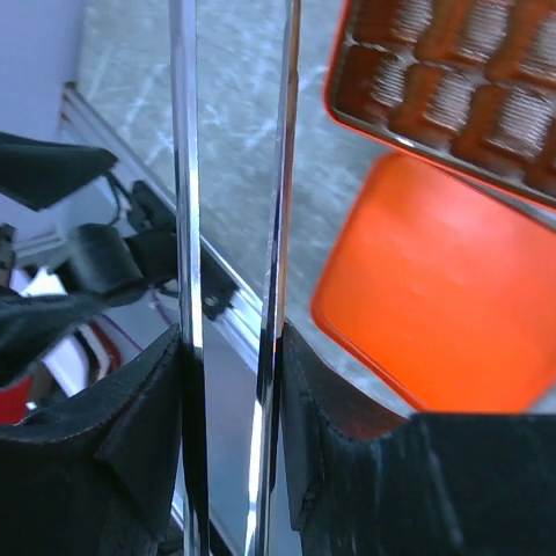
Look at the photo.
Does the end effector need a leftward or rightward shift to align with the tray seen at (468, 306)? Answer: Right
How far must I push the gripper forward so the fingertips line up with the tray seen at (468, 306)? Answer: Around 12 cm
